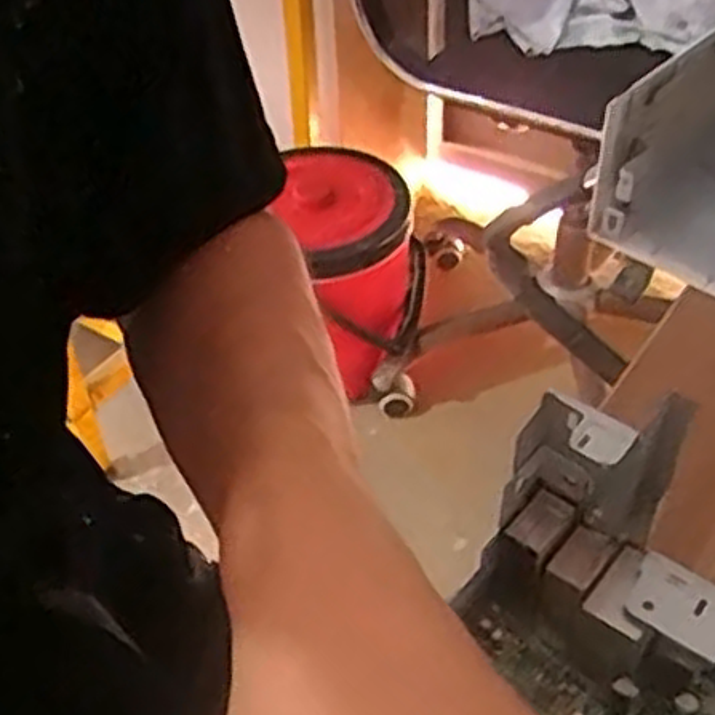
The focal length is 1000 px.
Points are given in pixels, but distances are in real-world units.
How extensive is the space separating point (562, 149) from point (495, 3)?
438 mm

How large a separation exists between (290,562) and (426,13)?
1327 mm

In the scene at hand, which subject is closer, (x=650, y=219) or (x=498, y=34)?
(x=650, y=219)

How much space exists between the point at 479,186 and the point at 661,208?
1.11 m

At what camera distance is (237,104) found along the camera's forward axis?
0.34 meters

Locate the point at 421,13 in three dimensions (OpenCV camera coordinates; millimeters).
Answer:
(91, -481, 1430)

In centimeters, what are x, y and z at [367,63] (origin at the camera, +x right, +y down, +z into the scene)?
(1.6, -45.4, 157.3)

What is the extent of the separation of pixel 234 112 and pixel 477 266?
3.765ft

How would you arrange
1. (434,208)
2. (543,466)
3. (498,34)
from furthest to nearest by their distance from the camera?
(434,208)
(498,34)
(543,466)

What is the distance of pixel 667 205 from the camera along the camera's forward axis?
467 millimetres

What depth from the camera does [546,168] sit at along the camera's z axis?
4.778 feet

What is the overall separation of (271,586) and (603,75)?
886 mm

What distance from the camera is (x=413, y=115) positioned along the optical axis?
1563mm

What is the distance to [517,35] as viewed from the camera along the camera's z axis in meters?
0.99

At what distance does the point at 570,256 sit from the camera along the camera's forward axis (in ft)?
4.14

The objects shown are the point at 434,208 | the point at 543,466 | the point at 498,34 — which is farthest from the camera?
the point at 434,208

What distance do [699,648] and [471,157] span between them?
1.32m

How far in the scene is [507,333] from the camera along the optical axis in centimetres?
137.1

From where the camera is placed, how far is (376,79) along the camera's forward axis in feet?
5.17

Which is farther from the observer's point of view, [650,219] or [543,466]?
[650,219]

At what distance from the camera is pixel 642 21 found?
1.00 m

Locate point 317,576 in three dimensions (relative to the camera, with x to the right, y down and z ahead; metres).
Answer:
(-0.008, 0.043, 0.196)
